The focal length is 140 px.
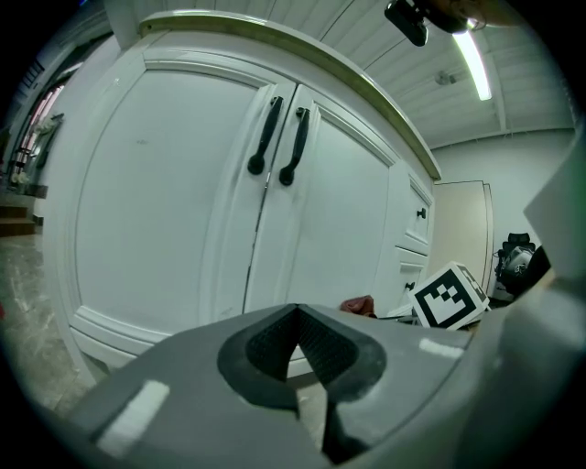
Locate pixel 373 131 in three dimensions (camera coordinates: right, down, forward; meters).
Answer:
(0.167, -0.219, 0.225)

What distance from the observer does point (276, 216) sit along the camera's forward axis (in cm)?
15.7

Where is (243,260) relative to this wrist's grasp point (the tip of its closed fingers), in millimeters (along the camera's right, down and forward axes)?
(-63, -26, 35)

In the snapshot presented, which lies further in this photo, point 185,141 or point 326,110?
point 326,110

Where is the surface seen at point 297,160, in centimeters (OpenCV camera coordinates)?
(0.4, -8.2, 14.0)

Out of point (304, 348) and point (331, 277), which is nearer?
point (304, 348)

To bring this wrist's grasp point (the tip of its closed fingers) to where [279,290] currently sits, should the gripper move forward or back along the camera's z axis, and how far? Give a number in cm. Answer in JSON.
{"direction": "forward", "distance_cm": 5.4}

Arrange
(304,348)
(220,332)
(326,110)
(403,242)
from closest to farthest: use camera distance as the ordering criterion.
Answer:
(220,332) → (304,348) → (326,110) → (403,242)

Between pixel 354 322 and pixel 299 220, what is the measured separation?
12.5 cm

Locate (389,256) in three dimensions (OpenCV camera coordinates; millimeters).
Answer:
(206, 46, 261)

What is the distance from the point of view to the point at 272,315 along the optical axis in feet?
0.28

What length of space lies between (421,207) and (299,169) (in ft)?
1.42

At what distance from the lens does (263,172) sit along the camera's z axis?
5.78 inches

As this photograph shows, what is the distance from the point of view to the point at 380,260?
248 mm

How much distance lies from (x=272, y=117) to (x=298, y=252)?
0.16 meters

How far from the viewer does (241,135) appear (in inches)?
5.36

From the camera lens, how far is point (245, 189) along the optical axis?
141mm

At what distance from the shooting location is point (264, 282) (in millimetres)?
155

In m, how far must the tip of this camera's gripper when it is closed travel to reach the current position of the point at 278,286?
0.06

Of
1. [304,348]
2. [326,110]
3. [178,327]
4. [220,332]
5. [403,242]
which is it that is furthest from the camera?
[403,242]

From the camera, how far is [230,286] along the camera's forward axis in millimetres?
140

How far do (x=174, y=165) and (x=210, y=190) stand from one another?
51 millimetres

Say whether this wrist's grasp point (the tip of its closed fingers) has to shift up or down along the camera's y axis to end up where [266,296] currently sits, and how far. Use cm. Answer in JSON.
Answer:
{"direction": "down", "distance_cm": 2.0}

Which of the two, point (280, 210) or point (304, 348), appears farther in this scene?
point (280, 210)

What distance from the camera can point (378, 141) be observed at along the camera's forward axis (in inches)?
9.13

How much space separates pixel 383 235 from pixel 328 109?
0.25m

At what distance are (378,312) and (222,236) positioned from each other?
1.149 ft
